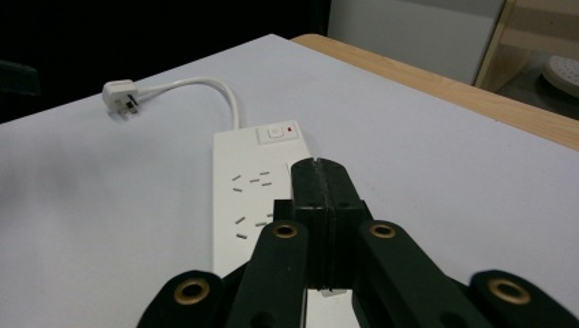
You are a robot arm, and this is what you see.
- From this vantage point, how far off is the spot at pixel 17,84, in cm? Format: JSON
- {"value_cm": 25.3}
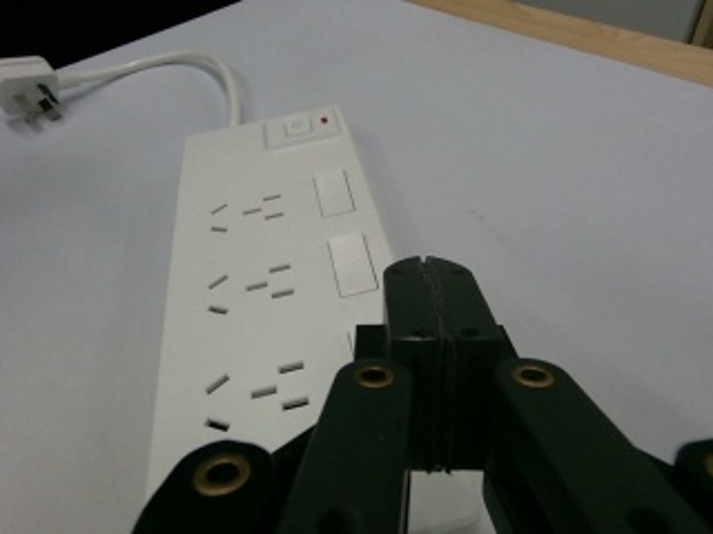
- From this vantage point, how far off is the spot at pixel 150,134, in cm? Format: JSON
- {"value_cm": 31.6}
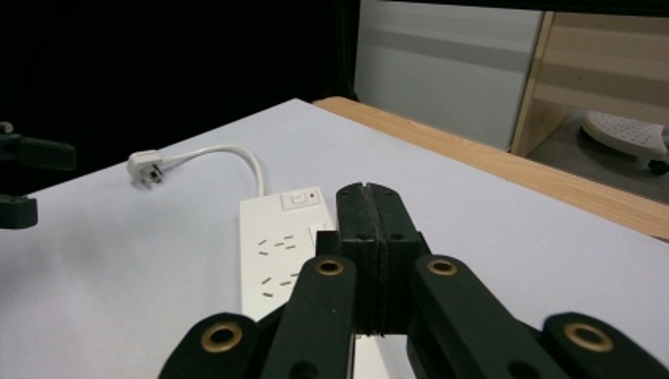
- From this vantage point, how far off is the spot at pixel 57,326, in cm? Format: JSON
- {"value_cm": 27.2}
